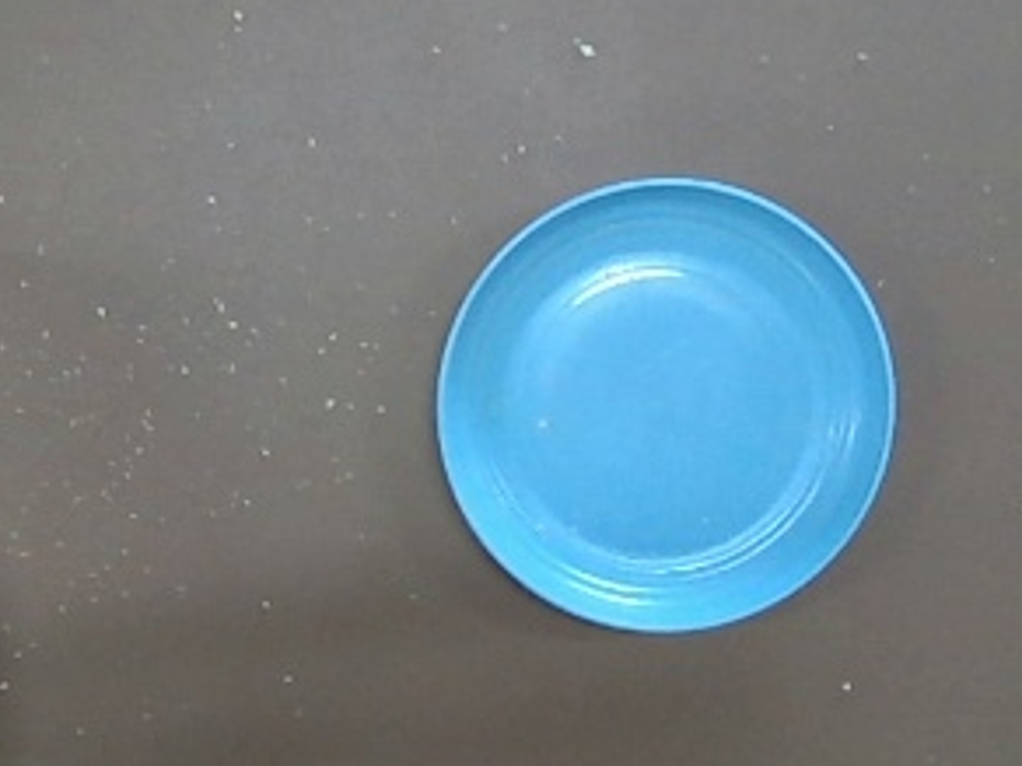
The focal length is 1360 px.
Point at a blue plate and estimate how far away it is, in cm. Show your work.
Pixel: (670, 393)
Edges: (439, 405), (894, 405)
Apparent span = 894 - 439 = 455 px
Physical span: about 19.7 cm
Depth = focal length * physical span / apparent span = 1360 * 19.7 / 455 = 58.9 cm
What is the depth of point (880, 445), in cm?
58.5
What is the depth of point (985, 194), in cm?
60.4
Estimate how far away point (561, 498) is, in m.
0.605
